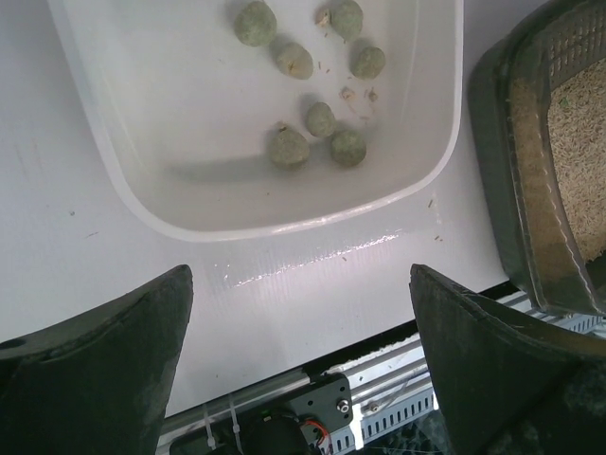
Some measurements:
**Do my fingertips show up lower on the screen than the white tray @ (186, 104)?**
yes

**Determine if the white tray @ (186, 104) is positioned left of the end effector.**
yes

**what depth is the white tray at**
0.299 metres

